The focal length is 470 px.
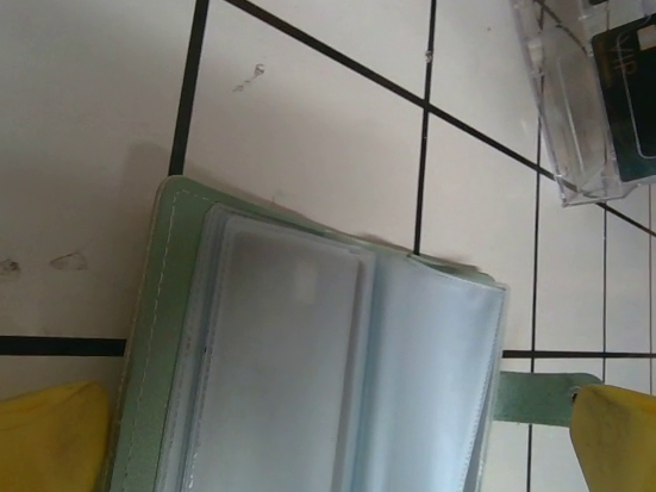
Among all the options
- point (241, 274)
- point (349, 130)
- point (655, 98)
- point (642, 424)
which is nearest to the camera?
point (642, 424)

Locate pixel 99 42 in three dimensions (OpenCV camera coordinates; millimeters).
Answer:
(-55, -49, 111)

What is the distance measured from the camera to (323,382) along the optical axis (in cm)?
14.4

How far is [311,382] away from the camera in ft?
0.462

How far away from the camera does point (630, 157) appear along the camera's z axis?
0.865 ft

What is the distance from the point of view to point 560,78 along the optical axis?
0.266m

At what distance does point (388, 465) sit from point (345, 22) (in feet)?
0.504

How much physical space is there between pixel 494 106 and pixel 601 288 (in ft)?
0.526

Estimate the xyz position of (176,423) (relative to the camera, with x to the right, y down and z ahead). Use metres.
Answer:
(-0.036, 0.043, 0.114)

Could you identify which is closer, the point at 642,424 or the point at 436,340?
the point at 642,424

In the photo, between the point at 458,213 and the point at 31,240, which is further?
the point at 458,213

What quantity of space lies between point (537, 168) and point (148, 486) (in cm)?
23.6

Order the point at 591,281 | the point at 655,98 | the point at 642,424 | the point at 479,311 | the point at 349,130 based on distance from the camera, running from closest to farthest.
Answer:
the point at 642,424, the point at 349,130, the point at 479,311, the point at 655,98, the point at 591,281

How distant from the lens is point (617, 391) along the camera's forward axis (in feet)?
0.277

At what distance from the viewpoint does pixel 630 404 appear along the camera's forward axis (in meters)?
0.080

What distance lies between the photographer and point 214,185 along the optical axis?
130 millimetres

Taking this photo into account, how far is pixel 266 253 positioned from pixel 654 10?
0.246 metres

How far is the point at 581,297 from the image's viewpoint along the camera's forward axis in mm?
287

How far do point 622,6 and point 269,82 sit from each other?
21.4cm

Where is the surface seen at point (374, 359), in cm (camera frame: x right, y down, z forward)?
(1.6, 3.8, 15.8)

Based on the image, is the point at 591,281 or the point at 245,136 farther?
the point at 591,281

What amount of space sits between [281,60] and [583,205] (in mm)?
235

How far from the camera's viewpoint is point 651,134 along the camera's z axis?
0.255m
